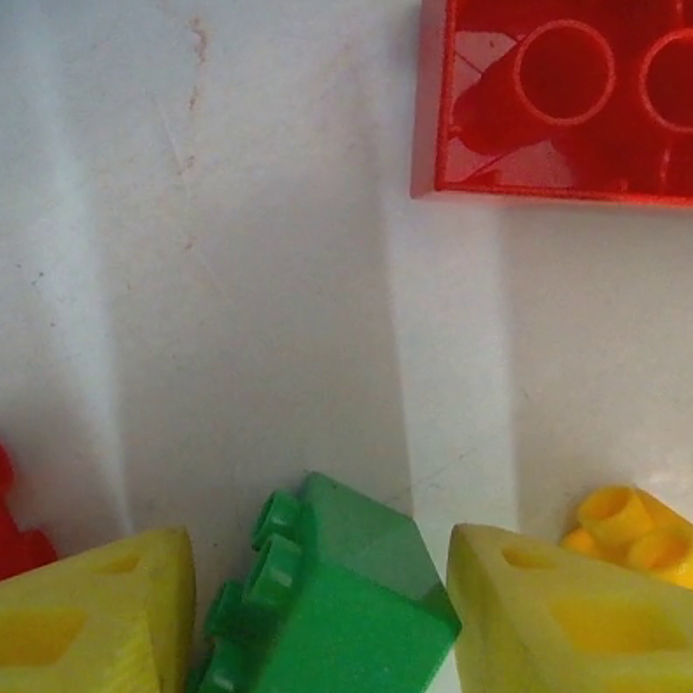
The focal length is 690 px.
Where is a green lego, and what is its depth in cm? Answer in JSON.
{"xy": [335, 630], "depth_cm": 8.0}
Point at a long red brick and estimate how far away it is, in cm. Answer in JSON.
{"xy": [650, 81], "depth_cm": 8.8}
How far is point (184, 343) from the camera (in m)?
0.108
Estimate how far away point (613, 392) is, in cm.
11.1
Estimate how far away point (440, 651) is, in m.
0.080
